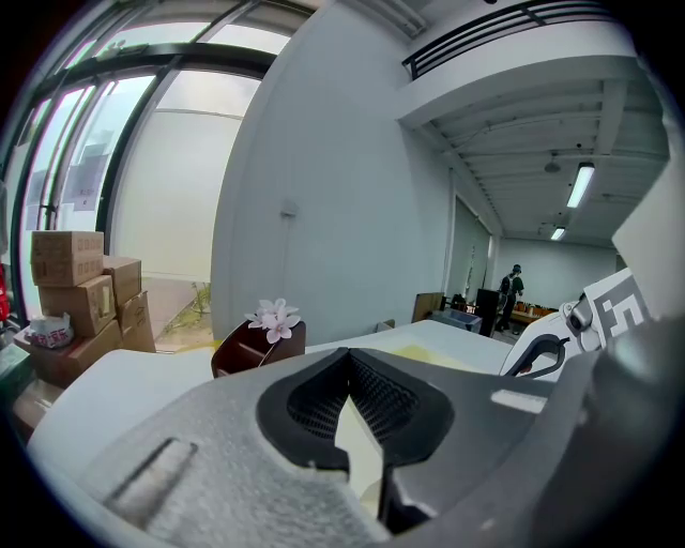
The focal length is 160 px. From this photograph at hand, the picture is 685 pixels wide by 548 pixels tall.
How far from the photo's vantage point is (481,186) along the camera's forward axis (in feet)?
7.32

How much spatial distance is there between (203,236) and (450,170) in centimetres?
275.2

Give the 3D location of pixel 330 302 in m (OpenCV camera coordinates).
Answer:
(-0.099, 0.204, 1.045)

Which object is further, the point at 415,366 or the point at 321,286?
the point at 321,286

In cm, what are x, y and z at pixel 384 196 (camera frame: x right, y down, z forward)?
(30.9, -58.8, 117.9)

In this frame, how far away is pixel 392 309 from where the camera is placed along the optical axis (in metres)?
1.39

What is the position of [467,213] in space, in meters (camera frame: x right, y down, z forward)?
(2.319, -1.104, 2.554)

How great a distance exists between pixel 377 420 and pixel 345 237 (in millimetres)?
1019

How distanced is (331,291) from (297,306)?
23.9 centimetres

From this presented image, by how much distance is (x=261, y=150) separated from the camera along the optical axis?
0.69 meters

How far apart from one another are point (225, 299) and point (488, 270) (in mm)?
5730

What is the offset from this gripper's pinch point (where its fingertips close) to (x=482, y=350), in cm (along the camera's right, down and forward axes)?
(46.2, 21.9, 31.3)

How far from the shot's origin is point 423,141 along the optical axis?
138.8cm

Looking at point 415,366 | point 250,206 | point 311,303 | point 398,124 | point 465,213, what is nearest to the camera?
point 415,366

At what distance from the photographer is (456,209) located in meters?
2.26

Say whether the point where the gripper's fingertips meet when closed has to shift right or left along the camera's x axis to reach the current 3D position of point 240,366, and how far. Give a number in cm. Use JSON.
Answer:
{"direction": "left", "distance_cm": 19.8}

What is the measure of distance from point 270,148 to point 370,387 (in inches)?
42.09

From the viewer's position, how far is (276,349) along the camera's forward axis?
0.22 metres

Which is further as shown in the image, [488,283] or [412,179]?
[488,283]

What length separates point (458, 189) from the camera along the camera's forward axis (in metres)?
2.10

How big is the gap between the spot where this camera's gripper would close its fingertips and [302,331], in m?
0.22

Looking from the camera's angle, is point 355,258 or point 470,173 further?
point 470,173

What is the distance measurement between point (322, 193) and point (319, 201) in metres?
0.06

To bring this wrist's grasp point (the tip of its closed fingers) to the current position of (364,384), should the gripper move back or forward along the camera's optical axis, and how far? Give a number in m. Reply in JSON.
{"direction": "back", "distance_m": 0.026}

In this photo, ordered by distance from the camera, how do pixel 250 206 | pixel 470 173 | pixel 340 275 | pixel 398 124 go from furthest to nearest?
pixel 470 173
pixel 398 124
pixel 340 275
pixel 250 206

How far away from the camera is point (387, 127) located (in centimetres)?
111.4

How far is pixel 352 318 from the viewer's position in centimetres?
116.6
